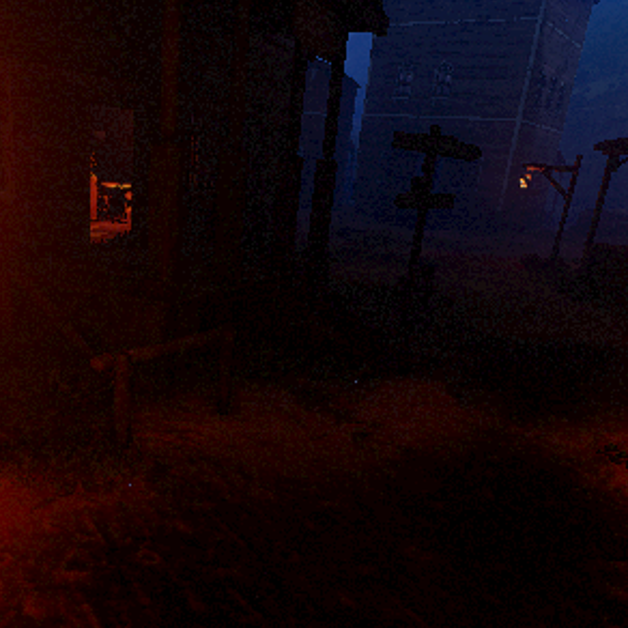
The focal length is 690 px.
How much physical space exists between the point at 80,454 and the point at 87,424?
0.97m

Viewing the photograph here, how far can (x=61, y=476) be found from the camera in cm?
550

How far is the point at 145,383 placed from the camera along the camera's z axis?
7.93 meters

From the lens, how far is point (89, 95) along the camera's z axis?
1058 centimetres

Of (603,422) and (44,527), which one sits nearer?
(44,527)

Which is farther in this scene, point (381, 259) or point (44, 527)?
point (381, 259)

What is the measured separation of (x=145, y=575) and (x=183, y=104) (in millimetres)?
10560

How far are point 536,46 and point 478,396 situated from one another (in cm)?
2963

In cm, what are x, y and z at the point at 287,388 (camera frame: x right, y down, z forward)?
(-36, 97, 857)

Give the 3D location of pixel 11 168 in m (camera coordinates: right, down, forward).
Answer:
(-4.05, -1.86, 9.34)

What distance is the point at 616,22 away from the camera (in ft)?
241

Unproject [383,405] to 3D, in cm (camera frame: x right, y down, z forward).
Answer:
(80, 114, 826)

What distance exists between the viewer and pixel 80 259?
10547mm

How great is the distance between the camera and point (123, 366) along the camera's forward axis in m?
5.97

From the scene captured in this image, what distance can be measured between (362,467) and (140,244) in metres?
7.48

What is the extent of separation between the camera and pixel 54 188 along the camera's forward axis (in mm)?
10226

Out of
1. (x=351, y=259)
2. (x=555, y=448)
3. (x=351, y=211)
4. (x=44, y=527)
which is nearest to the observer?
(x=44, y=527)

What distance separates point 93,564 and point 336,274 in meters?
14.7

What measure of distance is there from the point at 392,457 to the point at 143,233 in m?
7.38

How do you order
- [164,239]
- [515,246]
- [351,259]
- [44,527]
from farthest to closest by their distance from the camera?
[515,246] > [351,259] > [164,239] > [44,527]

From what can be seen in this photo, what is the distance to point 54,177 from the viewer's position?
33.5 ft

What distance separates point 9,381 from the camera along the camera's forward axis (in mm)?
7615

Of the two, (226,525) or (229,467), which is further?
(229,467)
